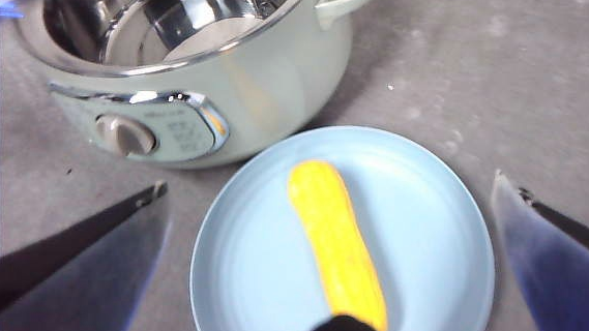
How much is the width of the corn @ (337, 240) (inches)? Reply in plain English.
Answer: The corn @ (337, 240) is approximately 1.3 inches in width.
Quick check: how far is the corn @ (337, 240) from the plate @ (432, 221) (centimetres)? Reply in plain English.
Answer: Measured point to point, the corn @ (337, 240) and the plate @ (432, 221) are 7.6 centimetres apart.
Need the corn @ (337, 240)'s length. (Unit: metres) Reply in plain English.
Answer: Judging from the image, the corn @ (337, 240) is about 0.112 metres long.
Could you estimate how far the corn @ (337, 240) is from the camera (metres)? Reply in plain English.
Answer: Relative to the camera, the corn @ (337, 240) sits at a depth of 0.302 metres.
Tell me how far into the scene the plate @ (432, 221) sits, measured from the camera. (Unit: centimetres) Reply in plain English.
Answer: The camera sees the plate @ (432, 221) at a depth of 33.5 centimetres.
